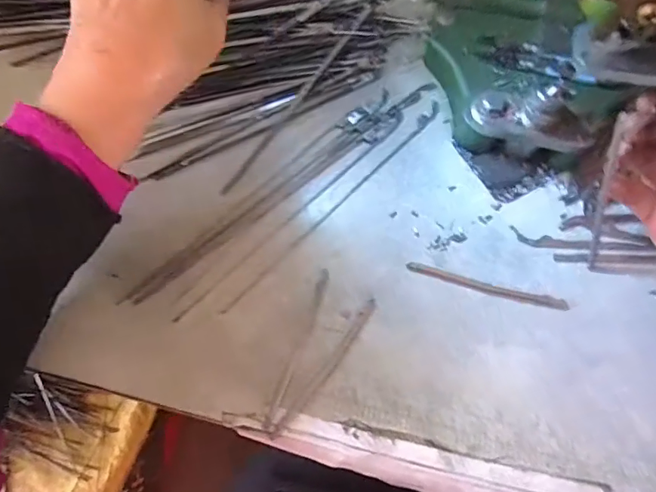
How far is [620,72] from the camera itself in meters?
0.26

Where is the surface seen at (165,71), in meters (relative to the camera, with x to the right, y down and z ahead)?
(-0.082, -0.089, 0.245)

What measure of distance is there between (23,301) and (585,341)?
12.44 inches

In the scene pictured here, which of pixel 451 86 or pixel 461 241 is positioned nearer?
pixel 461 241

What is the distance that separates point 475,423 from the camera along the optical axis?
0.27 meters

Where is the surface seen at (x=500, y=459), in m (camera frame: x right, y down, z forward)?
(0.095, 0.118, 0.266)

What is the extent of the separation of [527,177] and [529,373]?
0.424ft

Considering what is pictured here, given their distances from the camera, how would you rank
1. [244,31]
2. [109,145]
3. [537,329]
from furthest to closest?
1. [244,31]
2. [537,329]
3. [109,145]

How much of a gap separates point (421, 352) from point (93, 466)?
1.162ft

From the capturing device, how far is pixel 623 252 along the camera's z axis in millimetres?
309

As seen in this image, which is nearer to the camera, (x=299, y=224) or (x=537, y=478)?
(x=537, y=478)

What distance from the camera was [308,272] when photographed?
0.985 ft

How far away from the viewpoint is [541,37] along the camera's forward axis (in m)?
0.33

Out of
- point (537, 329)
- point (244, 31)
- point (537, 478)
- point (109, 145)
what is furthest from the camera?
point (244, 31)

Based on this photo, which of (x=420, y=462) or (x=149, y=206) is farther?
(x=149, y=206)

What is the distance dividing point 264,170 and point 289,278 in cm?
7.8

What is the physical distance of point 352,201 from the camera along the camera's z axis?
320 millimetres

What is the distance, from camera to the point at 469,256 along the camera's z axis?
309 millimetres

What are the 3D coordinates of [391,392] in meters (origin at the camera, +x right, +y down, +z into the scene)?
(0.036, 0.084, 0.277)

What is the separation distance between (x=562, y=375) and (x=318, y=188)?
0.19 meters

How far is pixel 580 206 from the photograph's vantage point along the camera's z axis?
320 millimetres

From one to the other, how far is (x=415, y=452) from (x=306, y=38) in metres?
0.28

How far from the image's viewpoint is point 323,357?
283mm
